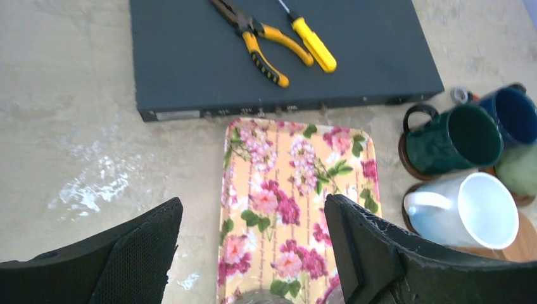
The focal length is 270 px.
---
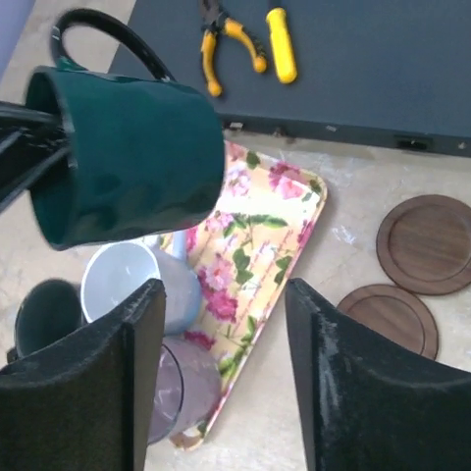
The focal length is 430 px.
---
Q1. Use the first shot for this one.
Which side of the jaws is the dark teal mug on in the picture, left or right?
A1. right

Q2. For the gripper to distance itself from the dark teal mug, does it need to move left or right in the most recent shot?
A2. right

